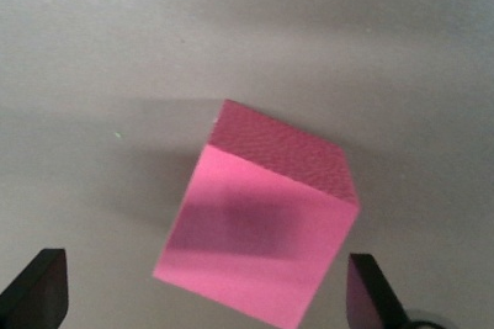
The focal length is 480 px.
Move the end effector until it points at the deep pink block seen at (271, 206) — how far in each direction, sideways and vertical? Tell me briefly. Translate 2.2 cm to the right and 2.2 cm up.
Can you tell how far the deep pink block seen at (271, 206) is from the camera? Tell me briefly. That's 17.2 cm.
